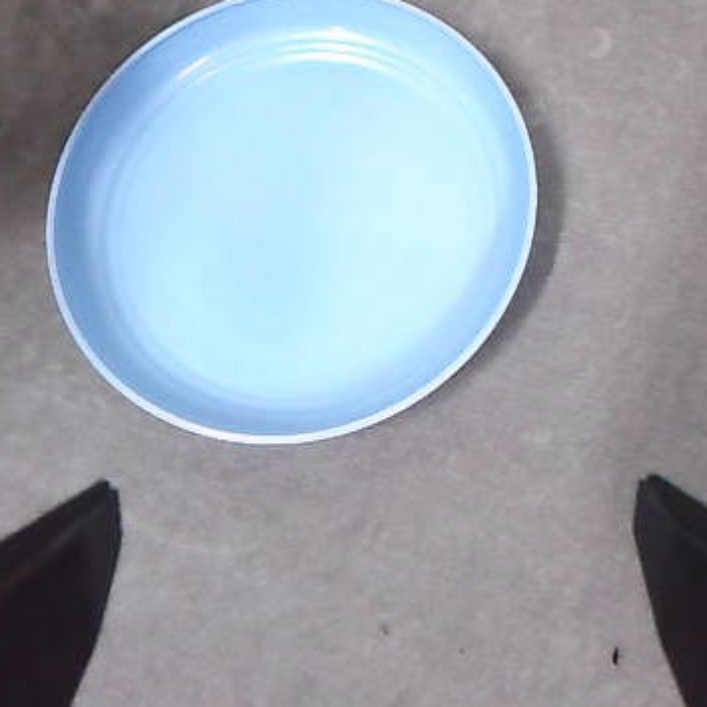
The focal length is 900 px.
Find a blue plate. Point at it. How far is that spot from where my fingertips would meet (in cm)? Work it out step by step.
Where the fingertips would meet: at (384, 509), depth ≈ 12.3 cm
Blue plate: at (292, 214), depth ≈ 38.0 cm
Forward = object depth − fingertip depth = 38.0 − 12.3 = 25.7 cm
Right of the fingertips ≈ -3.7 cm
Down from the fingertips ≈ -6.3 cm
Total distance = √(forward² + right² + down²) = √(25.7² + (-3.7)² + (-6.3)²) = 26.7 cm
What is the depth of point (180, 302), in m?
0.371
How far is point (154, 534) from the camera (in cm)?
35.1
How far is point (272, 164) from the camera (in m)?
0.388
